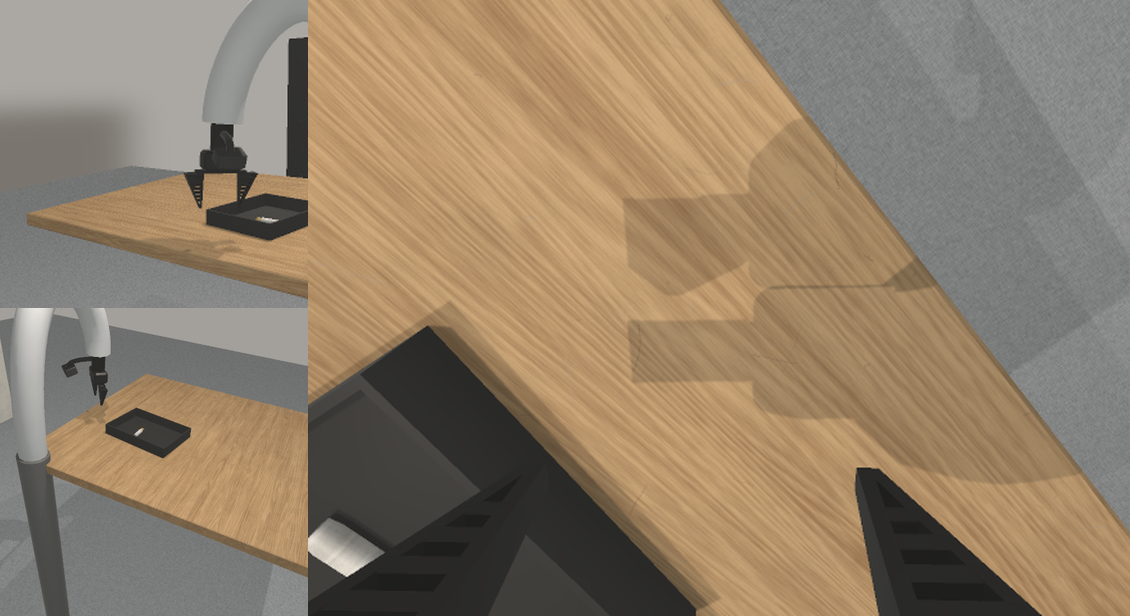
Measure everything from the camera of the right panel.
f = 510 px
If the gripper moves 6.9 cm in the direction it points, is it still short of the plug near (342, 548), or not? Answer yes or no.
no
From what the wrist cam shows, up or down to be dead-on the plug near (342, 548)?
down
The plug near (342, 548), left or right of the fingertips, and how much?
left by 14.7 cm
